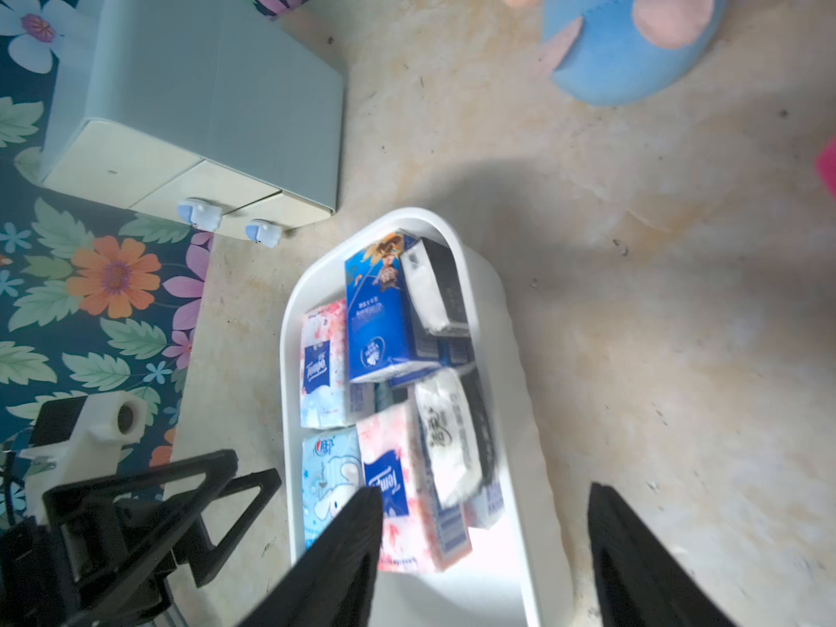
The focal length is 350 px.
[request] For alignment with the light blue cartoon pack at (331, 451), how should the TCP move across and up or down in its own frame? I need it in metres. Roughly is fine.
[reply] Move the gripper 0.08 m to the left and 0.07 m down.
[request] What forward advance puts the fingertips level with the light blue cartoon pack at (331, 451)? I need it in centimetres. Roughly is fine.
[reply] About 9 cm along the axis.
